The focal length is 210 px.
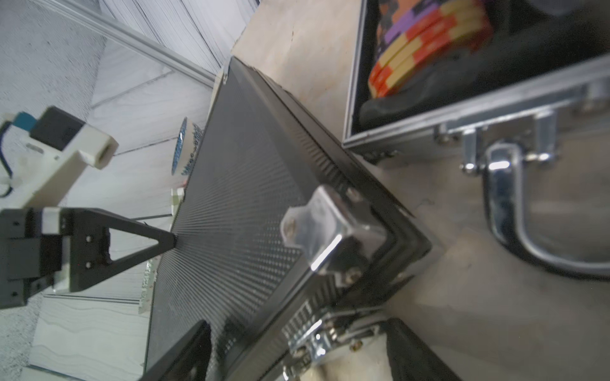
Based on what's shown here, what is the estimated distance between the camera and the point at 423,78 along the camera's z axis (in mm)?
68

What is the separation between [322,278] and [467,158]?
5.3 centimetres

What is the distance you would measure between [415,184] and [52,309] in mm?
688

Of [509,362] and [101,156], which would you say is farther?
[101,156]

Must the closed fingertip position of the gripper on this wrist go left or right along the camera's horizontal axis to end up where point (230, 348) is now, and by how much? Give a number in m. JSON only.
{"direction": "left", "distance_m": 0.029}

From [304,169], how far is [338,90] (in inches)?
4.08

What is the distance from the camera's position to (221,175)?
0.462 ft

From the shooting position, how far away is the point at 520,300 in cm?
6.5

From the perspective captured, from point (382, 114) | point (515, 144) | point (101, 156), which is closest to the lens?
point (515, 144)

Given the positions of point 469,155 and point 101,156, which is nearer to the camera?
point 469,155

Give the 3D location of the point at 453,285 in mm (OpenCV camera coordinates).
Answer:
(56, 31, 80)

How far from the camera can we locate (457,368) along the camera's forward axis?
74 mm

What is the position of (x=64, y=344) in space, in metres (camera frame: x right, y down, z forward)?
(-0.487, 0.279, 0.436)

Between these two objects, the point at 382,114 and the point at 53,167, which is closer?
the point at 382,114

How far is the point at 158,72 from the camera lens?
52.9 cm

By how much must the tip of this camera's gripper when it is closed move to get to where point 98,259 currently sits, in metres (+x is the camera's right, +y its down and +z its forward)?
(-0.172, -0.002, 0.085)

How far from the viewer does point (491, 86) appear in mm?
58

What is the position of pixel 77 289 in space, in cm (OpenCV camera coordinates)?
(-17.7, 6.8, 16.8)

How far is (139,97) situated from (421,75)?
2.111 feet

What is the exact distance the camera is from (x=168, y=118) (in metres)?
0.53

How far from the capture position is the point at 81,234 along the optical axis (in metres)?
0.17

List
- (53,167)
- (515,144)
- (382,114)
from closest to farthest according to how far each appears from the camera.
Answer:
(515,144)
(382,114)
(53,167)

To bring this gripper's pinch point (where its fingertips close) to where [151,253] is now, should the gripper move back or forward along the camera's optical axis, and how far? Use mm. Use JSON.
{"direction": "forward", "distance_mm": 112}

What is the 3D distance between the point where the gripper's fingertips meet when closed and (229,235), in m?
0.05

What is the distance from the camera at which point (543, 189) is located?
0.213 ft

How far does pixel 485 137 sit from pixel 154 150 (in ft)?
2.02
